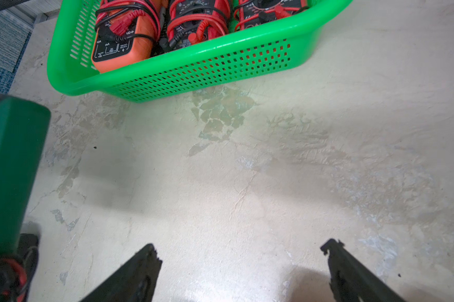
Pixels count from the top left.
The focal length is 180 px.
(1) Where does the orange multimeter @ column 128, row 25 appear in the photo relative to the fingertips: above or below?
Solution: Above.
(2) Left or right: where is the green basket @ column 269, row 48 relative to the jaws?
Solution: Right.
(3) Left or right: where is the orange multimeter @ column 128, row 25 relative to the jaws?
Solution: Left.
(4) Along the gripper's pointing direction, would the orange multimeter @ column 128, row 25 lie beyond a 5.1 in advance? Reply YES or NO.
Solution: YES.
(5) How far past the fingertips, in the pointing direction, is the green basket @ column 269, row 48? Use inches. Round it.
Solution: 6 in.
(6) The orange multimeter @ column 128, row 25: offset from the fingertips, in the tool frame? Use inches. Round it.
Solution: Left: 6 in, up: 5 in, forward: 9 in.
